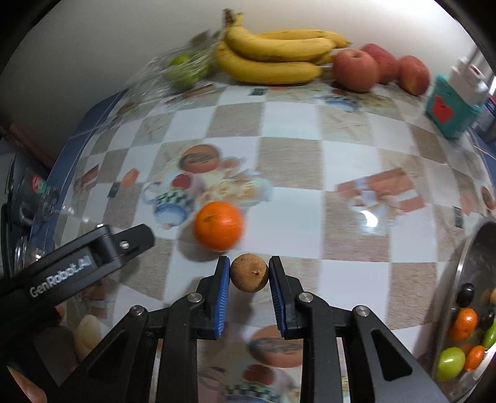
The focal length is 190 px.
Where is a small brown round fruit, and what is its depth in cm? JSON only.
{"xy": [248, 269], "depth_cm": 11.3}
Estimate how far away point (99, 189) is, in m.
0.227
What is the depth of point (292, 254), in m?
0.149
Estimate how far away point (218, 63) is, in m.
0.231
